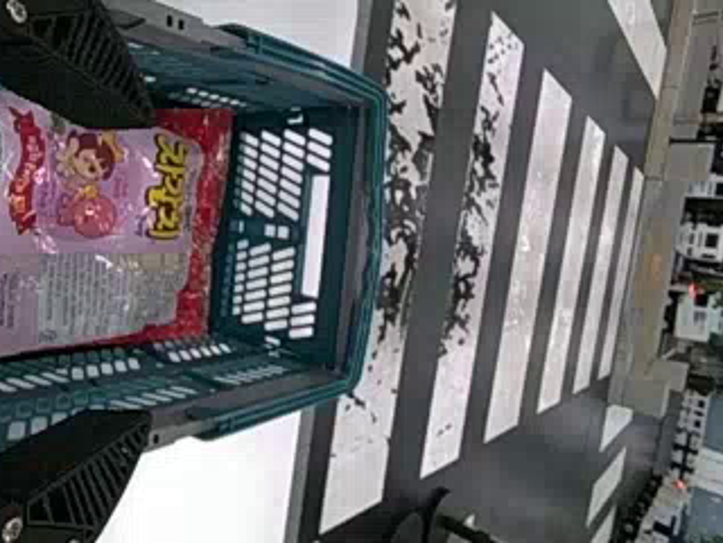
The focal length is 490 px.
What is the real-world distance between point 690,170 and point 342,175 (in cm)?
644.4

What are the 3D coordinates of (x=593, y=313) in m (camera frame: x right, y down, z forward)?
(2.124, 0.386, 4.609)

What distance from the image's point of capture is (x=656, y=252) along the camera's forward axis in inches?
247.32

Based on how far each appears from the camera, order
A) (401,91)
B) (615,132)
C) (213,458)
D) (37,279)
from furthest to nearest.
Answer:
(615,132), (401,91), (213,458), (37,279)

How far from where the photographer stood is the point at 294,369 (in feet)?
1.106

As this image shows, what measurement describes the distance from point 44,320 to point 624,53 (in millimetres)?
4855

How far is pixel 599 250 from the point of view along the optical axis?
4446mm

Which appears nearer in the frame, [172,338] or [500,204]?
[172,338]

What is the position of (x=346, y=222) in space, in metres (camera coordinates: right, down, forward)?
(-0.011, -0.033, 0.335)

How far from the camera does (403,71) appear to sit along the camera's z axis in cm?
182.3

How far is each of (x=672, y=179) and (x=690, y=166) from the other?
212 millimetres

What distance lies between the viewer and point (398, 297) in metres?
2.032

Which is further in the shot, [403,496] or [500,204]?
[500,204]

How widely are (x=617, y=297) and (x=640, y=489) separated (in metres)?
6.662

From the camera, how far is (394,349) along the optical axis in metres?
2.071

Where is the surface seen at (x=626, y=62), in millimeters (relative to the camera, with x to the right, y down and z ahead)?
(2246, -1777, 4236)

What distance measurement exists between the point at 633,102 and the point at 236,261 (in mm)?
5219

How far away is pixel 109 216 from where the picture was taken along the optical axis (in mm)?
301

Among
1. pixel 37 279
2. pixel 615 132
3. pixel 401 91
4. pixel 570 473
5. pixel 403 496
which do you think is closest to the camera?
pixel 37 279

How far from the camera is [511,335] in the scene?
121.70 inches

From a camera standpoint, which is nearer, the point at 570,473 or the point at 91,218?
the point at 91,218

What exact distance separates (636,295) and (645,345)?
875 mm

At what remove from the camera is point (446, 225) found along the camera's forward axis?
7.378ft
